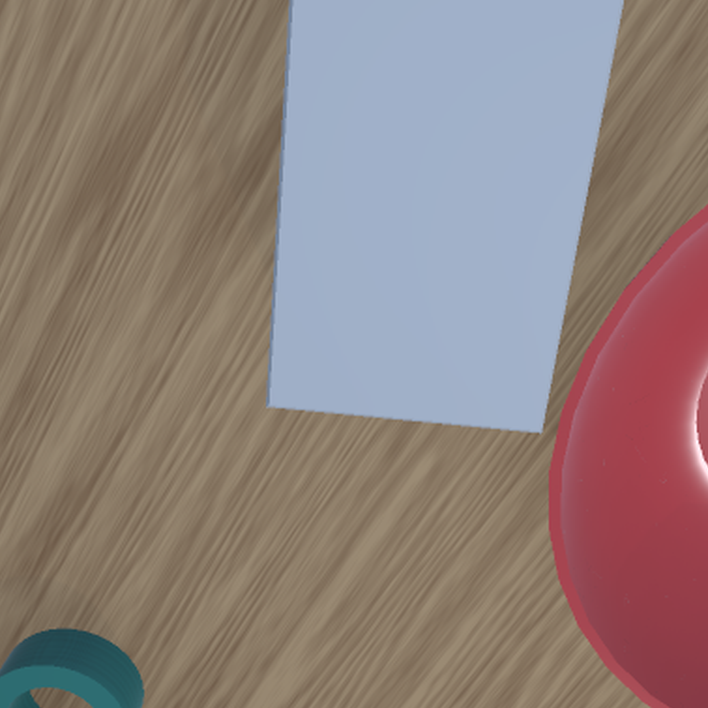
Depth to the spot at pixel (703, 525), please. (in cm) 25.3 centimeters.
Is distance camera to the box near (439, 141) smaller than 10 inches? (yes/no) Yes.
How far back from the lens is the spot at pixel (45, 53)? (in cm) 22.3 centimeters.
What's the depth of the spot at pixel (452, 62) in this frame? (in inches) 6.5 inches.
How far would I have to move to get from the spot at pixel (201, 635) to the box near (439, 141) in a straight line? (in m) 0.189 meters.
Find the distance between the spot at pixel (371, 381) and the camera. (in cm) 18.6 centimeters.
